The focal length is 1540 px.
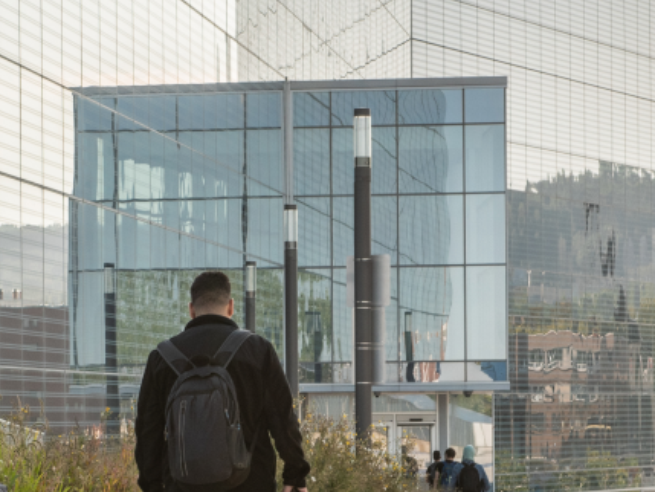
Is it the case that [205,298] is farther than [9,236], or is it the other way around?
[9,236]

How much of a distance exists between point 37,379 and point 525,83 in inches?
975

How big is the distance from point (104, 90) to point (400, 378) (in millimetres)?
10949

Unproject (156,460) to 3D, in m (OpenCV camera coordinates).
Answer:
(-0.65, 0.81, 5.81)

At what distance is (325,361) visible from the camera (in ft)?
109

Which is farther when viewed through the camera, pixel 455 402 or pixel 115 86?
pixel 455 402

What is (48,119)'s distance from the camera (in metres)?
22.0

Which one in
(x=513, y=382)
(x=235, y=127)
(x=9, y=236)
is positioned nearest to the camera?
(x=9, y=236)

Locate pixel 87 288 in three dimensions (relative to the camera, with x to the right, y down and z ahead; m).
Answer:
(-3.93, 0.69, 25.17)

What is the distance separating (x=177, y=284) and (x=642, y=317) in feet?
64.7

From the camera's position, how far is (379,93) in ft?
111

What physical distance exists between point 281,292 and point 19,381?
504 inches

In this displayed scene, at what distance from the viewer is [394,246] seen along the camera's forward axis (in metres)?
33.8

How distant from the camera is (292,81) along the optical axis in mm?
33503

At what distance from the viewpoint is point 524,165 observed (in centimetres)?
4239

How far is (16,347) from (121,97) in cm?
698

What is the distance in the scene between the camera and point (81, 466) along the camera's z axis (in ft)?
36.6

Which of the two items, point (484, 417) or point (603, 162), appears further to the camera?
point (603, 162)

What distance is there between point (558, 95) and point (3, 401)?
2698 cm

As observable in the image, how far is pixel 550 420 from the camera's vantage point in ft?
134

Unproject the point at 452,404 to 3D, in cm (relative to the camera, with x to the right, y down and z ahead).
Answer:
(268, 339, 3307)

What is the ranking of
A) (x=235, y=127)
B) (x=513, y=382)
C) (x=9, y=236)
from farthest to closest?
(x=513, y=382) → (x=235, y=127) → (x=9, y=236)

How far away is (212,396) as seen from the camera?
562 centimetres
